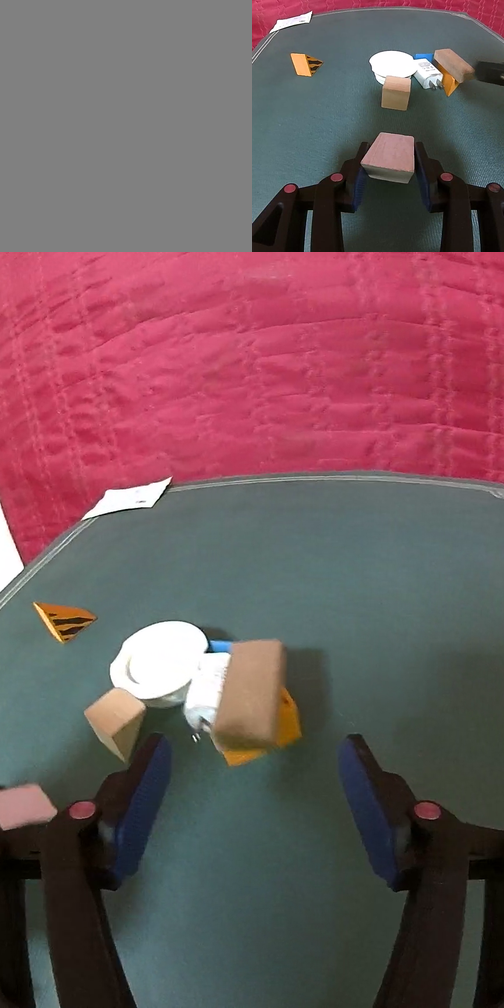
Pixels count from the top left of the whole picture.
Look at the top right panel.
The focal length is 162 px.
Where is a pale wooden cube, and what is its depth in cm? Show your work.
Position in the image: (395, 92)
Edges: (393, 109), (398, 77)
Size in pixels = √((398 − 393)² + (109 − 77)²) = 32 px
Actual size ≈ 3.7 cm
Distance = focal length × actual size ÷ size in pixels = 162 × 3.7 ÷ 32 = 18.7 cm
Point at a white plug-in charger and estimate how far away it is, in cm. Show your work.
Position in the image: (428, 74)
Edges: (413, 61), (438, 87)
Size in pixels = √((438 − 413)² + (87 − 61)²) = 36 px
Actual size ≈ 4.9 cm
Distance = focal length × actual size ÷ size in pixels = 162 × 4.9 ÷ 36 = 22.1 cm
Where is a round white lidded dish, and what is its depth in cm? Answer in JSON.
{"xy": [393, 65], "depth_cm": 21.2}
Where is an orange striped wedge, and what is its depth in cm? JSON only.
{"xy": [306, 64], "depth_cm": 20.4}
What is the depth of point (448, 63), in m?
0.189
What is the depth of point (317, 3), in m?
0.468
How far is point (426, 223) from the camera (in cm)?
10.4
